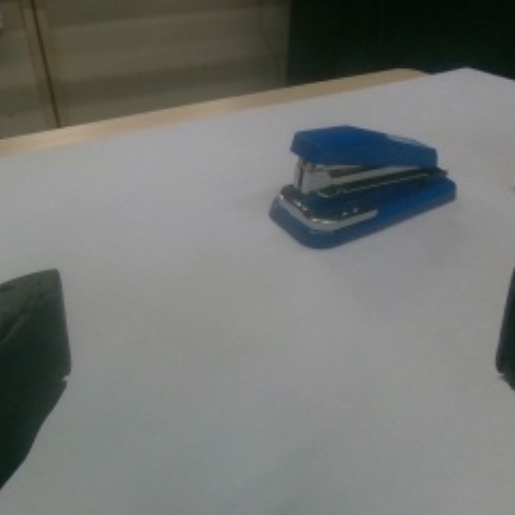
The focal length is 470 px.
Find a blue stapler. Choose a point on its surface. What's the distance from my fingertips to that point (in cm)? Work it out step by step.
Where the fingertips would meet: at (276, 288), depth ~ 11.4 cm
Blue stapler: at (370, 179), depth ~ 30.1 cm
Forward = object depth - fingertip depth = 30.1 - 11.4 = 18.7 cm
Right of the fingertips ~ 7.7 cm
Down from the fingertips ~ -5.8 cm
Distance = sqrt(forward**2 + right**2 + down**2) = sqrt(18.7**2 + 7.7**2 + (-5.8)**2) = 21.0 cm
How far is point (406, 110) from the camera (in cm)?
48.2
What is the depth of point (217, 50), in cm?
163.1
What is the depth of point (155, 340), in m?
0.221
